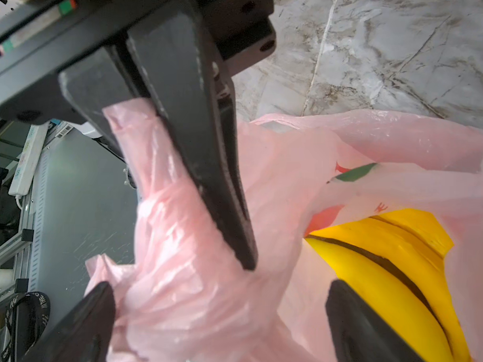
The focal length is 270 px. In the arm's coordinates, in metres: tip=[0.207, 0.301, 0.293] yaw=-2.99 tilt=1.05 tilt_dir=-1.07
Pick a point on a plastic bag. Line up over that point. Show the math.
Plastic bag: at (205, 312)
Going straight down, the gripper lands at: (223, 295)
Error right in the image ≈ 0.006 m (measured parallel to the ground, though from here the point appears left of the landing spot)
Error up in the image ≈ -0.004 m
Image right, in the arm's axes = (cos(yaw), sin(yaw)) = (cos(-2.99), sin(-2.99)) = (-0.989, -0.151)
Image up, in the arm's axes = (-sin(yaw), cos(yaw)) = (0.151, -0.989)
Move = error right × image right + error up × image up = 0.006 × (-0.989, -0.151) + (-0.004) × (0.151, -0.989) = (-0.007, 0.003) m
Target = tip + move = (0.207, 0.301) + (-0.007, 0.003) = (0.200, 0.304) m
Length of the move = √((-0.007)² + 0.003²) = 0.008 m
Lined up to begin with (within 0.02 m)? 0.008 < 0.02, so yes
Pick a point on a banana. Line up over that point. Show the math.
Banana: at (379, 287)
Going straight down, the gripper lands at: (223, 295)
Error right in the image ≈ 0.041 m
Error up in the image ≈ 0.007 m
Image right, in the arm's axes = (cos(yaw), sin(yaw)) = (cos(-2.99), sin(-2.99)) = (-0.989, -0.151)
Image up, in the arm's axes = (-sin(yaw), cos(yaw)) = (0.151, -0.989)
Move = error right × image right + error up × image up = 0.041 × (-0.989, -0.151) + 0.007 × (0.151, -0.989) = (-0.039, -0.013) m
Target = tip + move = (0.207, 0.301) + (-0.039, -0.013) = (0.168, 0.288) m
Length of the move = √((-0.039)² + (-0.013)²) = 0.041 m
Lined up to begin with (within 0.02 m)? 0.041 ≥ 0.02, so no
